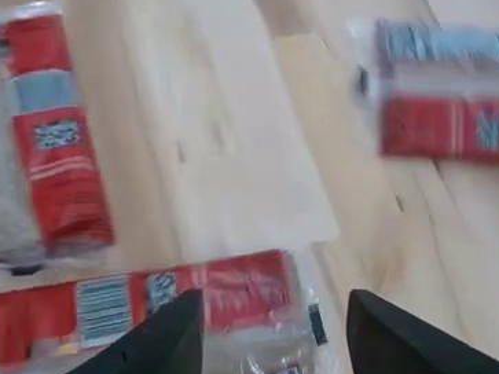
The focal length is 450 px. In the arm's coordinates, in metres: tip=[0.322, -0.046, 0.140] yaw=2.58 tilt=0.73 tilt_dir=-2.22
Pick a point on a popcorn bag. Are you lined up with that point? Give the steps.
Popcorn bag: at (13, 169)
Spot straight below the gripper: (239, 357)
Gap right in the picture ≈ -0.125 m
Gap up in the picture ≈ 0.099 m
Picture right, in the arm's axes = (cos(yaw), sin(yaw)) = (cos(2.58), sin(2.58)) = (-0.846, 0.533)
Picture up, in the arm's axes = (-sin(yaw), cos(yaw)) = (-0.533, -0.846)
Move = gap right × picture right + gap up × picture up = -0.125 × (-0.846, 0.533) + 0.099 × (-0.533, -0.846) = (0.053, -0.150) m
Target = tip + move = (0.322, -0.046) + (0.053, -0.150) = (0.375, -0.196) m
Distance to move = √(0.053² + (-0.150)²) = 0.159 m
Lined up (within 0.02 m)? 0.159 ≥ 0.02, so no
